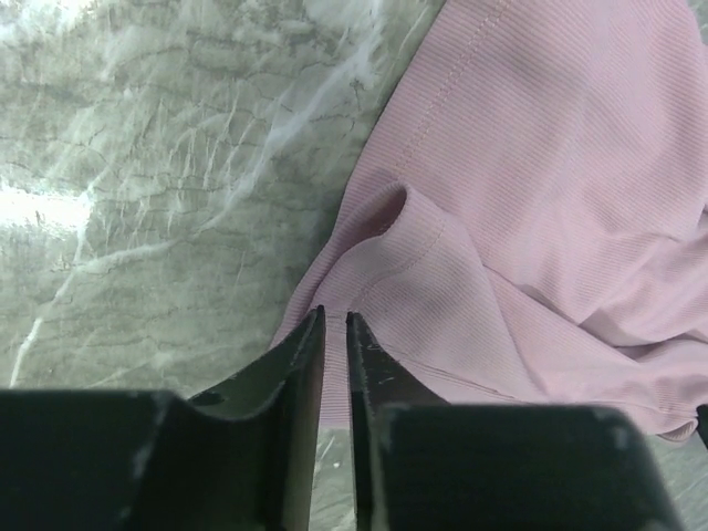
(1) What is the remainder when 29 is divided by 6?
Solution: 5
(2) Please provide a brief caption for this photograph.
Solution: Gripper above a folded pink cloth
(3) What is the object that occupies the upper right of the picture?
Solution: It is a pink piece of fabric with folds and visible stitching.
(4) I'm aiming for the pink cloth located at column 531, row 166: left or right from here?
Solution: right
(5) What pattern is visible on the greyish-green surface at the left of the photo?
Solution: Marbled, with pale veins
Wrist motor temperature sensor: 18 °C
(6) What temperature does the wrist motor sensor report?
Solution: 18 °C
